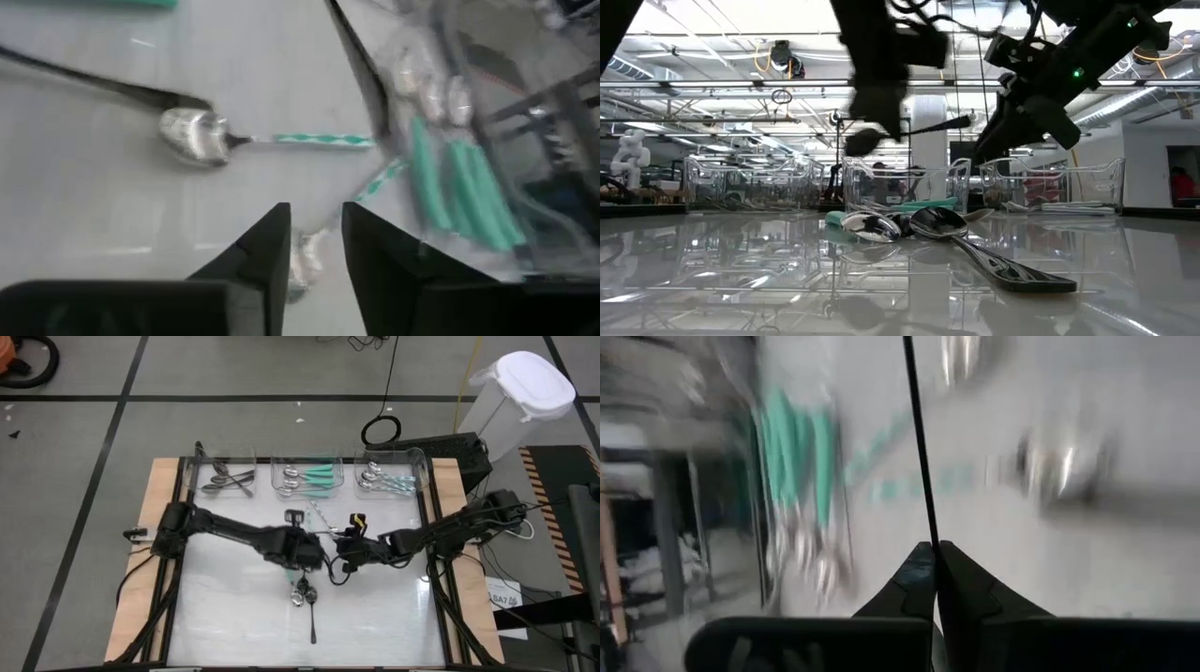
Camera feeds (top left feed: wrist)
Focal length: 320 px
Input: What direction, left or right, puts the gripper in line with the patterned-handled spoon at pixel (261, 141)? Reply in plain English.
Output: To center on the patterned-handled spoon at pixel (261, 141), the arm must translate left.
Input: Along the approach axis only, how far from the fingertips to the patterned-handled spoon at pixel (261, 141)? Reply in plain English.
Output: Measured along the approach axis, the fingertips are short of the patterned-handled spoon at pixel (261, 141) by 11.1 cm.
